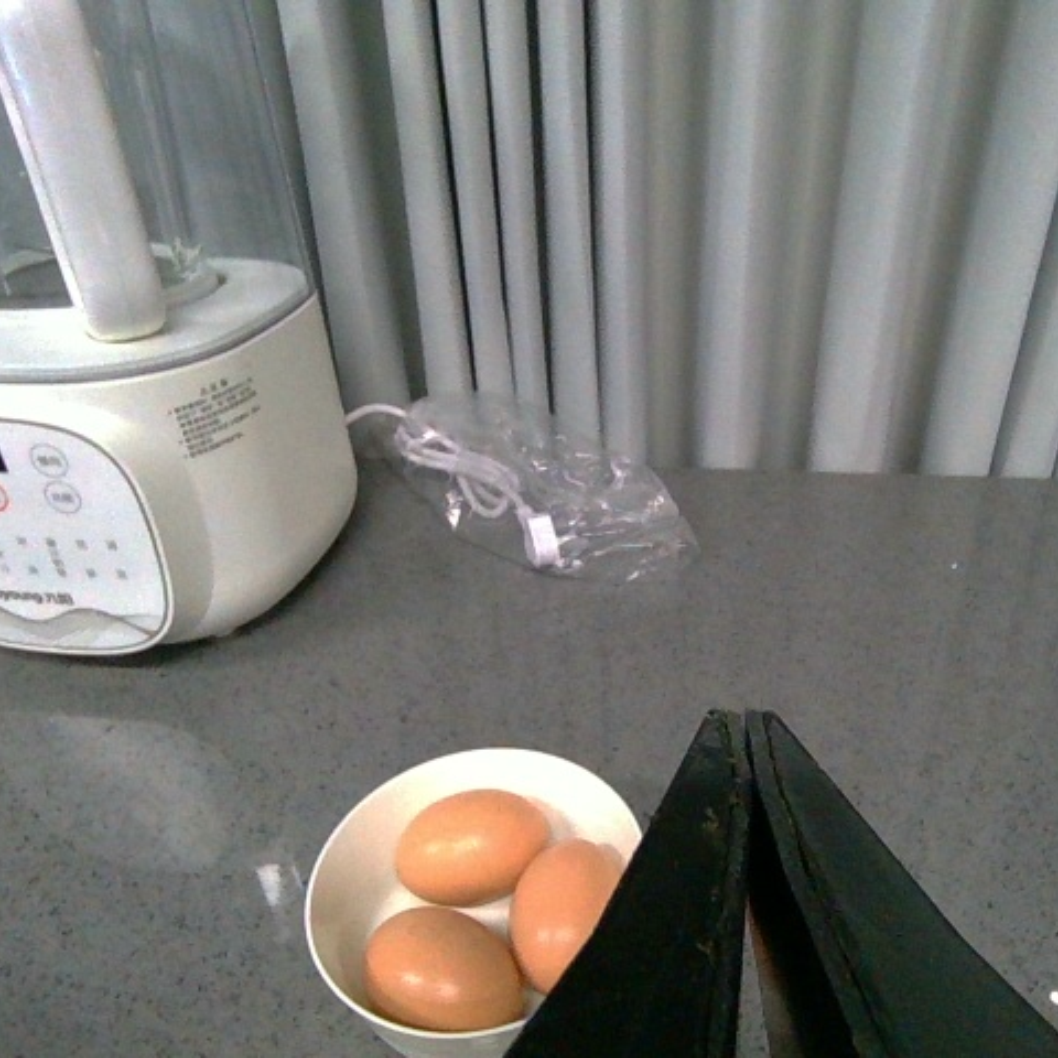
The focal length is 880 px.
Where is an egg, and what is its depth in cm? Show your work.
Position in the image: (563, 893)
Edge pixels: (518, 961), (595, 845)
Size in the image = √((595 - 518)² + (961 - 845)²) = 139 px
Actual size ≈ 4.8 cm
Distance from the camera = focal length × actual size / size in the image = 880 × 4.8 / 139 = 30.4 cm
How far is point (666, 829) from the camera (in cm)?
7.7
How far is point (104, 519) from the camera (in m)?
0.416
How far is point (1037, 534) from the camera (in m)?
0.613
